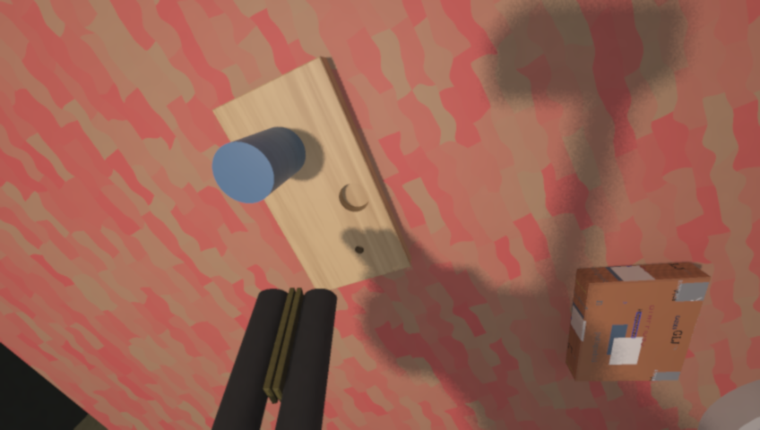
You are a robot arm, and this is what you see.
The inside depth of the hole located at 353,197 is 7 mm.
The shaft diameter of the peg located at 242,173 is 24 mm.
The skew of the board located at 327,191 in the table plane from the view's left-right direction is 67°.
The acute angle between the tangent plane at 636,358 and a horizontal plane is 0°.
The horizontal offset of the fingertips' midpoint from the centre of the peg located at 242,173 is 46 mm.
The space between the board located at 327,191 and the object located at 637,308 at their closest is 92 mm.
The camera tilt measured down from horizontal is 66°.
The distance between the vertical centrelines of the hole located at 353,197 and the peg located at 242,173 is 42 mm.
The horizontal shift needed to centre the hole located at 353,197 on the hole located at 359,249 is 30 mm.
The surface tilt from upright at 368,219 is 90°.
